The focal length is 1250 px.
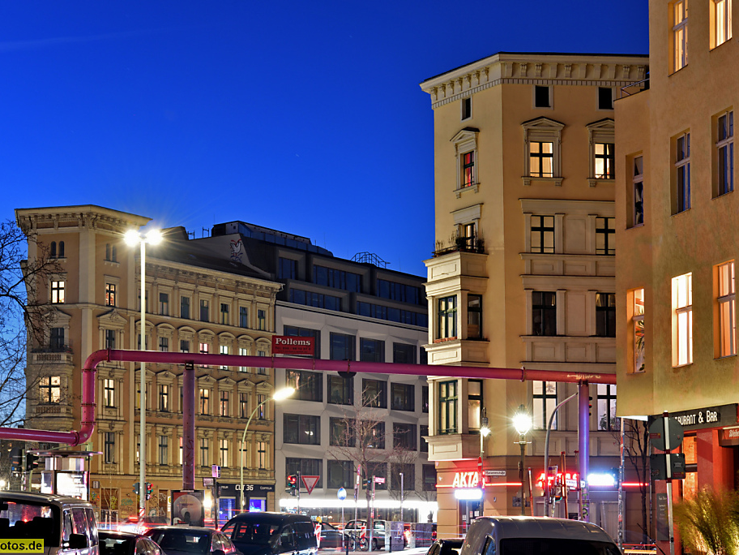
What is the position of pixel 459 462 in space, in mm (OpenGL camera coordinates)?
(4254, -8757, -59287)

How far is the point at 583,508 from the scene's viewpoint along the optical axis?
144ft

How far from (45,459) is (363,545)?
957 inches

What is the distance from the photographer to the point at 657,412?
30947mm

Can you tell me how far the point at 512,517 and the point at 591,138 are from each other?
46.7m

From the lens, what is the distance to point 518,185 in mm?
60541

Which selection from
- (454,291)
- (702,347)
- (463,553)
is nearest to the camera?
(463,553)

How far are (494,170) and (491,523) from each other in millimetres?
45317

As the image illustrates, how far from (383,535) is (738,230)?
3986 centimetres

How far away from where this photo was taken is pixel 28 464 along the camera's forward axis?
137ft

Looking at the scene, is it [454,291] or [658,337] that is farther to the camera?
[454,291]

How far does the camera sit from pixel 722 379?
27.6m

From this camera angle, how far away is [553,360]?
59636 mm

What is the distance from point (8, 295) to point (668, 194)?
16.4 meters

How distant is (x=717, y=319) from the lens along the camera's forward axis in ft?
91.7

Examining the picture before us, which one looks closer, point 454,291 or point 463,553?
point 463,553

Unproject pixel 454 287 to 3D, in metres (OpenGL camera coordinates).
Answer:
(4.03, -0.48, -59.41)

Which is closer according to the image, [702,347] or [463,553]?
[463,553]

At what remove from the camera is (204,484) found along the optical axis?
4955 cm

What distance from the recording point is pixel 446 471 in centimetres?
6000

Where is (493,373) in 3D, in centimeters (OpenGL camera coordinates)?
(460, -355, -4619)

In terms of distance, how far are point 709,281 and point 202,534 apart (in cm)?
1255

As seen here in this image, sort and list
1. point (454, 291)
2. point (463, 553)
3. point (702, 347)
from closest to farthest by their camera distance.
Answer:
point (463, 553), point (702, 347), point (454, 291)
